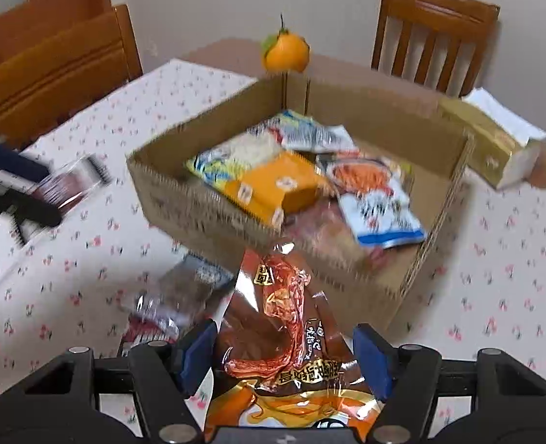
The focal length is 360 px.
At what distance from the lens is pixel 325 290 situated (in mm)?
242

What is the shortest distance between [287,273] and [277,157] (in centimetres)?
22.6

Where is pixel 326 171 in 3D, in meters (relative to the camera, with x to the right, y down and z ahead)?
(0.051, -0.049, 0.344)

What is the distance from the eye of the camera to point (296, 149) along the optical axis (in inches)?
14.68

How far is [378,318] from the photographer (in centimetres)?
22.9

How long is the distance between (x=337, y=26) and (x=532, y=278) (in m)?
1.22

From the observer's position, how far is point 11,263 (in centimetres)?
31.7

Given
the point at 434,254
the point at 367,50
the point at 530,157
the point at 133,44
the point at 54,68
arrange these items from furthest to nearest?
1. the point at 367,50
2. the point at 133,44
3. the point at 54,68
4. the point at 530,157
5. the point at 434,254

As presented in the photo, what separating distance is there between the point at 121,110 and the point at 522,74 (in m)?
1.19

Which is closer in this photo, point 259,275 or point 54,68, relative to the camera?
point 259,275

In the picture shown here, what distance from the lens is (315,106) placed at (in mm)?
448

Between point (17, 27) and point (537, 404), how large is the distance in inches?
85.29

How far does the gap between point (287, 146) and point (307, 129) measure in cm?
3.6

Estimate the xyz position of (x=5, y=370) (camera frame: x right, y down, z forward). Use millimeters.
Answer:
(-241, 126, 238)

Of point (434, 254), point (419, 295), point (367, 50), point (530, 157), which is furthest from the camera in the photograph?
point (367, 50)

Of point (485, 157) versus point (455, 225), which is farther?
point (485, 157)

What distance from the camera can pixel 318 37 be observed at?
51.20 inches

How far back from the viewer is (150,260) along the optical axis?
32.4cm

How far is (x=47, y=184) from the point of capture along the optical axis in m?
0.19

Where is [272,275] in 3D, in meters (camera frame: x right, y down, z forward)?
(0.000, 0.022, 0.149)

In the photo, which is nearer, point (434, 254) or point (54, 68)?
point (434, 254)

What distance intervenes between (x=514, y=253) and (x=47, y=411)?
16.21 inches

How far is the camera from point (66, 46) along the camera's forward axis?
52.6 cm
